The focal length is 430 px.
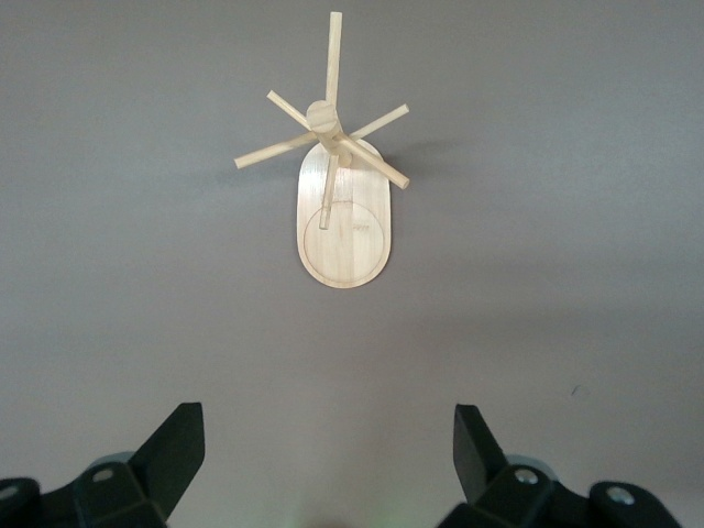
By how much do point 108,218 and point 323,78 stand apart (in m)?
0.383

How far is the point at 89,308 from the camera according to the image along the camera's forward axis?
2.162 feet

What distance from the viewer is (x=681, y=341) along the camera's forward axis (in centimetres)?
64.2

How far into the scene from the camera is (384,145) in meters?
0.615

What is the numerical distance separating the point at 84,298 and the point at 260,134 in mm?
374

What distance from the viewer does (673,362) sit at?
0.647 meters

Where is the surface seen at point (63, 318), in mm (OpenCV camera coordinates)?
(-458, 78, 662)

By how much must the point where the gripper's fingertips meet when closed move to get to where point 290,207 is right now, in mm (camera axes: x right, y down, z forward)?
(-85, -153, 466)

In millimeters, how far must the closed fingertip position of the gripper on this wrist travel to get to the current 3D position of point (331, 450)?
565

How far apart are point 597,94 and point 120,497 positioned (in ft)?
2.315

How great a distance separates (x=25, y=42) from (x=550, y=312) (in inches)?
33.90

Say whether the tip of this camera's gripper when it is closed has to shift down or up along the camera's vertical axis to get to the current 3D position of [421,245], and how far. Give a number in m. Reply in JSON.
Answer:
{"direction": "up", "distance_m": 0.096}

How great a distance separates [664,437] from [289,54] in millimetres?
813

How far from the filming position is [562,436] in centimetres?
66.7

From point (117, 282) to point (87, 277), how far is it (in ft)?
0.154

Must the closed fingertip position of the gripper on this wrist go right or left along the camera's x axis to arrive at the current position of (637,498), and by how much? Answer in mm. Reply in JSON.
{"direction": "right", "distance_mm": 73}

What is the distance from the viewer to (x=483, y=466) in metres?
0.115

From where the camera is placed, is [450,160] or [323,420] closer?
[450,160]

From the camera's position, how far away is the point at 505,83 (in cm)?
59.8

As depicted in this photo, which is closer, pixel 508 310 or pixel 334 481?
pixel 508 310

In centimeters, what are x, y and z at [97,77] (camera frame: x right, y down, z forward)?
(-37.4, -27.7, 61.1)

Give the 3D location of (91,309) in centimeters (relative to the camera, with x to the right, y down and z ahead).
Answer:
(-41.1, 6.4, 65.9)

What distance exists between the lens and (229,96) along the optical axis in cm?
61.1

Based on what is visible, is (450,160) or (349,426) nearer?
(450,160)

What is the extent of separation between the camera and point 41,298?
2.160 feet
